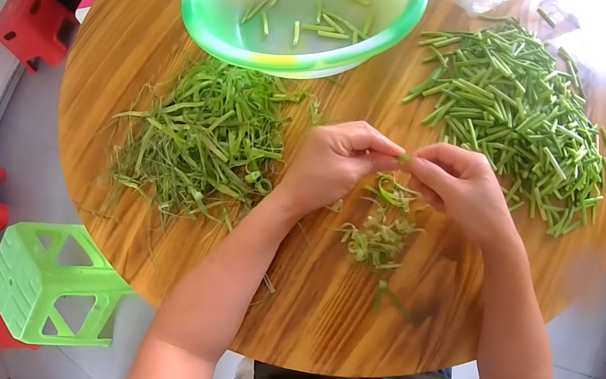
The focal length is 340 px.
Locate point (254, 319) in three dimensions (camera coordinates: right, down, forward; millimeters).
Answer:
(-53, 140, 342)

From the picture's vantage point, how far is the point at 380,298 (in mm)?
338

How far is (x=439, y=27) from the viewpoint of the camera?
0.414 metres

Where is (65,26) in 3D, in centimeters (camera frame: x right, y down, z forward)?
(-126.0, -90.3, 131.3)

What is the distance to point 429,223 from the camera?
344 mm

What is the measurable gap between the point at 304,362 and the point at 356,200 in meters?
0.186

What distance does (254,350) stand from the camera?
33.5 cm

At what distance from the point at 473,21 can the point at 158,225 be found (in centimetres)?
52.5

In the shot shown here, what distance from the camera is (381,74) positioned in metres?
0.402

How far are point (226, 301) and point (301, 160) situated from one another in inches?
6.09

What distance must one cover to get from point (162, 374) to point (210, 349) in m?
0.063

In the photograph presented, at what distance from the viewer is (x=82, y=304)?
863mm

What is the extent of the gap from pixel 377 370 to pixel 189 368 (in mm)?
195

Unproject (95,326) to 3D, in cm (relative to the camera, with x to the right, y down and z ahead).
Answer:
(-71.6, 45.5, 92.2)

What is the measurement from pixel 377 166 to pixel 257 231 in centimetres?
13.0

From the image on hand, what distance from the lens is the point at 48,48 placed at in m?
1.312

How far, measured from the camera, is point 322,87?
402mm

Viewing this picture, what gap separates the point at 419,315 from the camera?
32.6cm
